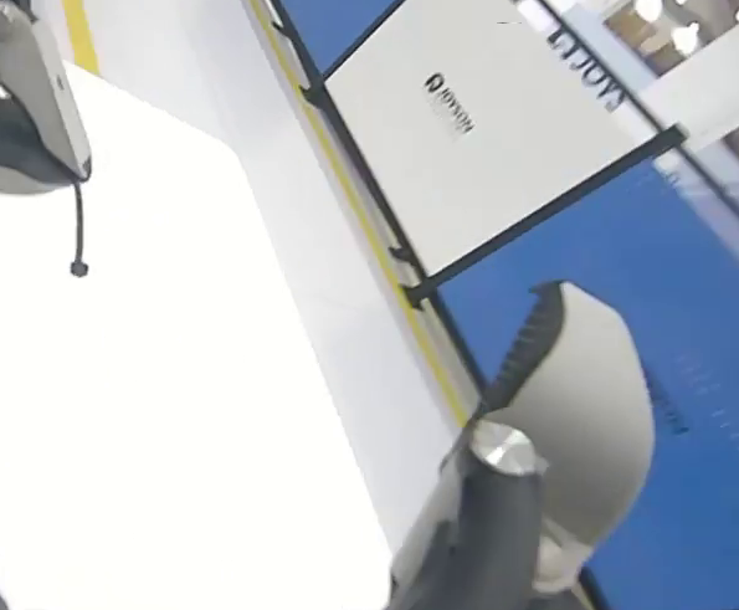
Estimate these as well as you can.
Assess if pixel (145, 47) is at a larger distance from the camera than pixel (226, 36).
no
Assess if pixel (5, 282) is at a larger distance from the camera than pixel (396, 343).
no
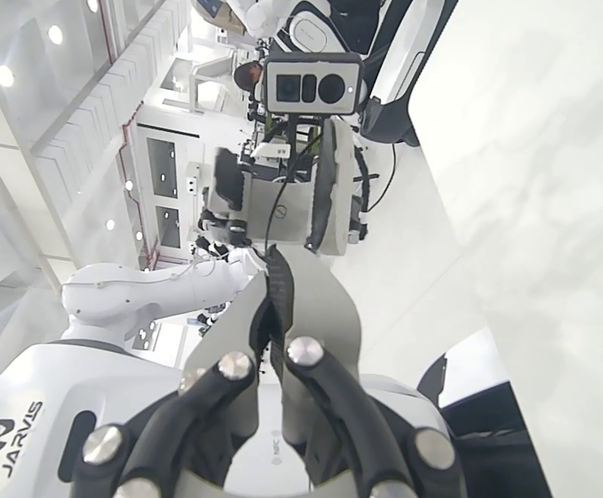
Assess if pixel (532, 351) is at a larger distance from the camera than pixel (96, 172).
no
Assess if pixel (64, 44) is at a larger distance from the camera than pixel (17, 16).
yes
